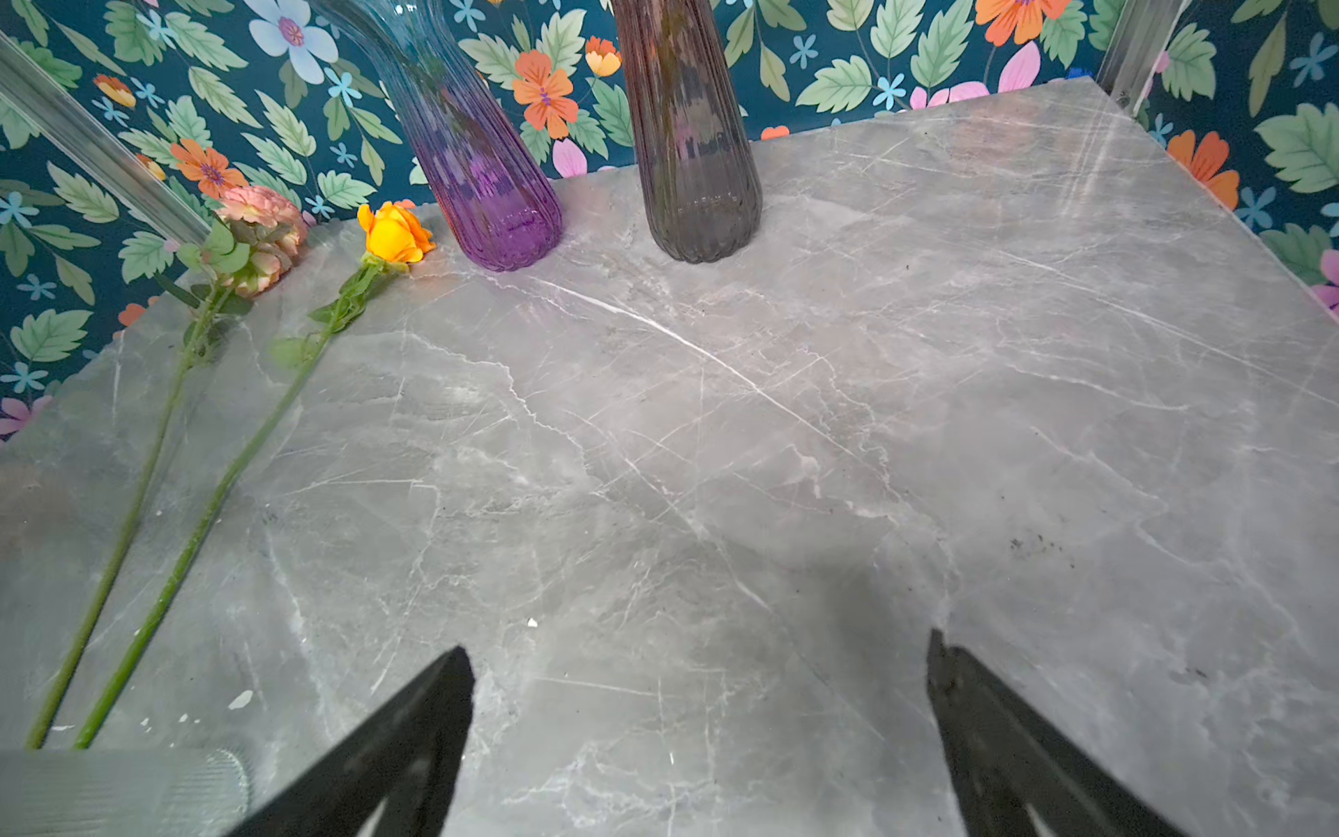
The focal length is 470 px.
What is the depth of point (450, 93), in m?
0.367
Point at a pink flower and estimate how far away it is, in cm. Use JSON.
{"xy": [569, 161], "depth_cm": 59.0}
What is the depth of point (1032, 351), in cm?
29.3
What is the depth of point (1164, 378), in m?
0.265
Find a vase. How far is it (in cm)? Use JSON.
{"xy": [495, 196], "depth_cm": 41.7}
